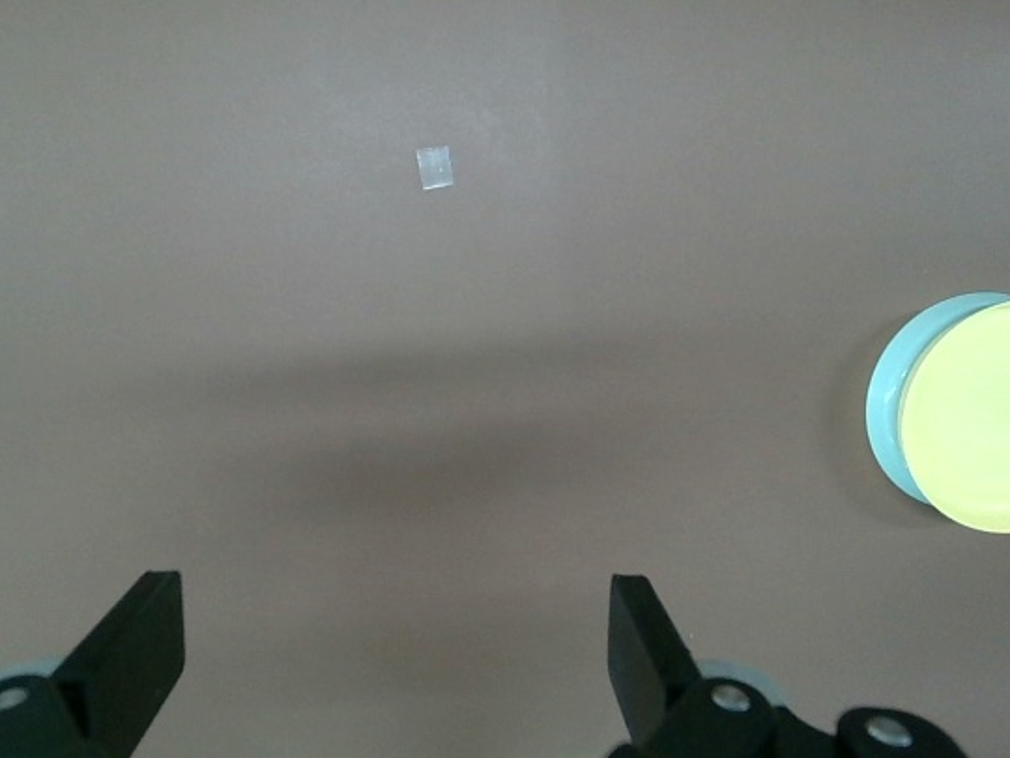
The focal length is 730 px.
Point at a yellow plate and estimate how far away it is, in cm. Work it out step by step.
Location: (981, 418)
Edge pixels: (967, 319), (967, 524)
Size in pixels = 524 − 319 = 205 px
Actual size ≈ 16.1 cm
Distance from the camera = focal length × actual size / size in pixels = 730 × 16.1 / 205 = 57.3 cm
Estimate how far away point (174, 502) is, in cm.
57.5
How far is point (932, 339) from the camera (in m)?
0.555
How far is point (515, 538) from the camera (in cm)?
58.8
